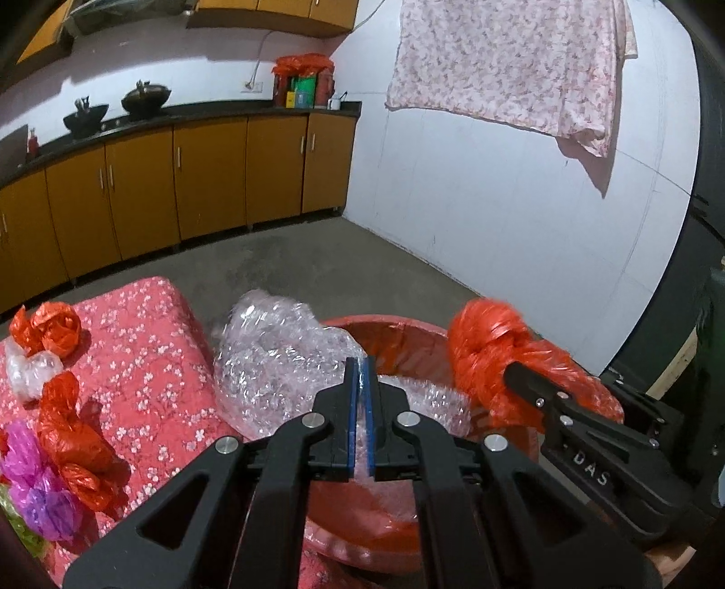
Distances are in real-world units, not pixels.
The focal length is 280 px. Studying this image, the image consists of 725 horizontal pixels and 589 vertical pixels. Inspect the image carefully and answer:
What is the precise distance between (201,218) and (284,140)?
62.4cm

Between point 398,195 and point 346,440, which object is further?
point 398,195

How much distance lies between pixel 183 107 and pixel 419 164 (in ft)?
5.004

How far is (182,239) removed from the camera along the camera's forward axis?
1269mm

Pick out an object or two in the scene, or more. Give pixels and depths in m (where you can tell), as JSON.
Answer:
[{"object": "red plastic basin", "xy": [385, 324], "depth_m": 0.323}, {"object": "pink floral cloth", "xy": [150, 345], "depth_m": 0.224}, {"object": "purple wrapper", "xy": [27, 476]}]

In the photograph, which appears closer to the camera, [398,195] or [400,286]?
[400,286]

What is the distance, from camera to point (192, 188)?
3.805 ft

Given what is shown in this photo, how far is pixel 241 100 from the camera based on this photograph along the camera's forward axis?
1.431 metres

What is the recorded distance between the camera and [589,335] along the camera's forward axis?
35.43 inches

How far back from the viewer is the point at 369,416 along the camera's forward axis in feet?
0.265

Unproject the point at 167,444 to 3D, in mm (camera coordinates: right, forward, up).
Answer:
(-149, 152, -114)

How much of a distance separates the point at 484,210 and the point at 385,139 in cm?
72.6

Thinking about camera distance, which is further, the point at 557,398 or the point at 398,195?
the point at 398,195

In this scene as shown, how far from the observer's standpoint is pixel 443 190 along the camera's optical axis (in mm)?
1277

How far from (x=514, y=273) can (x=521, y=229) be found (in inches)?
8.06

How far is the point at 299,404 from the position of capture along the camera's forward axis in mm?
120

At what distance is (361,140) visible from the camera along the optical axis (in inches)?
61.96

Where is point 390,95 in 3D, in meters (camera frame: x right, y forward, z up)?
(0.162, 1.288, 1.126)
